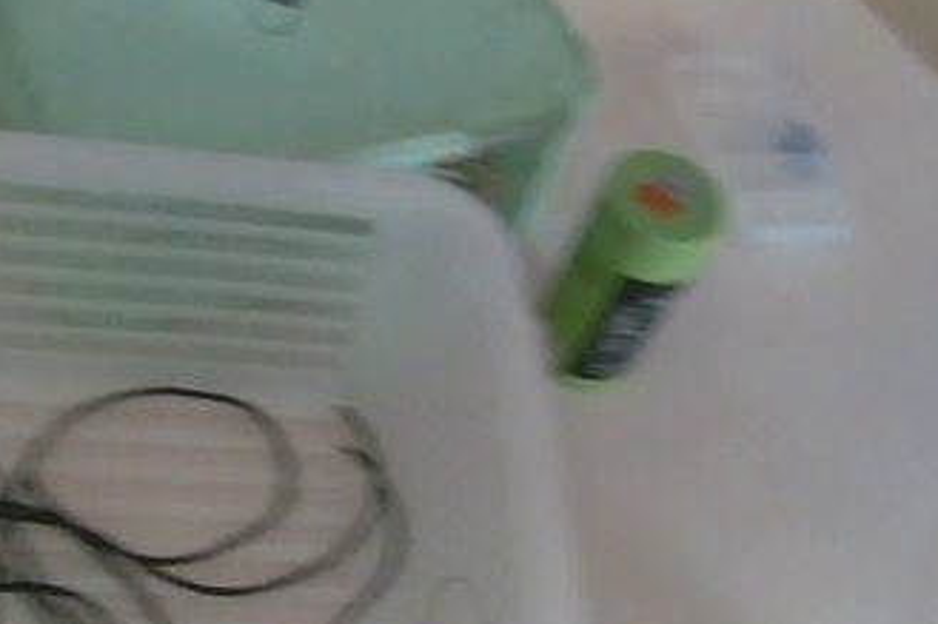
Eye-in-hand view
The width across the small green cylinder at pixel (654, 229) works out to 42 mm.
